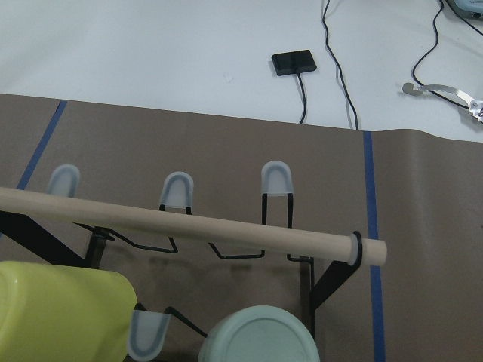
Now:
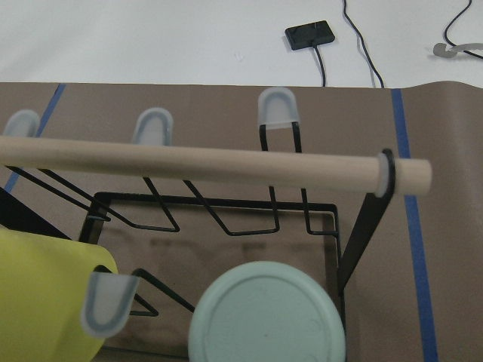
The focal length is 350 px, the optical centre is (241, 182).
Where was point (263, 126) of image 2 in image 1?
[265, 194]
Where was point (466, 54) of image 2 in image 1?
[431, 93]
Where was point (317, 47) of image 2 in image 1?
[300, 74]
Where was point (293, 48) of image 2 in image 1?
[278, 74]
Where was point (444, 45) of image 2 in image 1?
[412, 85]
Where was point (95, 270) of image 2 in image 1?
[135, 308]
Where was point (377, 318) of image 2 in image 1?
[340, 333]
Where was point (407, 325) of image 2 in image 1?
[363, 339]
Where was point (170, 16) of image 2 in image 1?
[163, 30]
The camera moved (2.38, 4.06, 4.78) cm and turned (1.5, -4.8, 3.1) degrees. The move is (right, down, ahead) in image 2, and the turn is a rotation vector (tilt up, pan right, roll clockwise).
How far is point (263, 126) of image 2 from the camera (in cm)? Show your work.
Match in image 1: (265, 194)
Lens distortion: small
Without the rotation = (265, 194) rotated by (-1.5, 4.8, -3.1) degrees = (296, 201)
Disparity in y = 201 - 126 = 75 px
Pixels from centre = 201 - 182 = 19 px
Depth = (focal length * move down - pixels from centre * move ahead) / disparity = (350 * 4.06 - 19 * 4.78) / 75 = (1421 - 90.82) / 75 = 1330.18 / 75 = 17.7 cm
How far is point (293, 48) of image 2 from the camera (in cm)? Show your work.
Match in image 1: (278, 74)
Lens distortion: small
Without the rotation = (278, 74) rotated by (-1.5, 4.8, -3.1) degrees = (302, 80)
Disparity in y = 80 - 48 = 32 px
Pixels from centre = 80 - 182 = -102 px
Depth = (focal length * move down - pixels from centre * move ahead) / disparity = (350 * 4.06 - (-102) * 4.78) / 32 = (1421 - (-487.56)) / 32 = 1908.56 / 32 = 59.6 cm
